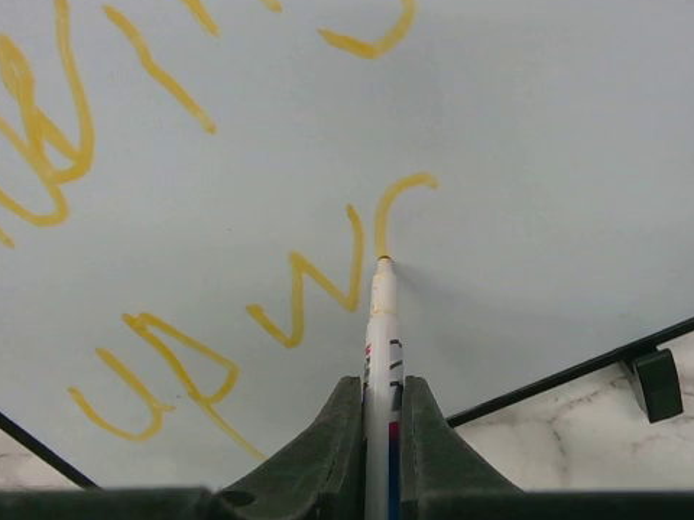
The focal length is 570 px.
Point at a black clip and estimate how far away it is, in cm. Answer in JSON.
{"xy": [649, 370], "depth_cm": 19.4}
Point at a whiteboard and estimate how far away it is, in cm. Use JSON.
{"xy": [641, 139], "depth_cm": 16.4}
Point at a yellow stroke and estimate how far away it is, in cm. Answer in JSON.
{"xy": [120, 20], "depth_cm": 14.0}
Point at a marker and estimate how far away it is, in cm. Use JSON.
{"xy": [383, 377], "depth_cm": 13.9}
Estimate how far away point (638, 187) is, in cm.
17.3
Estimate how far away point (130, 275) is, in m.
0.180
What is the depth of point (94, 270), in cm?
17.9
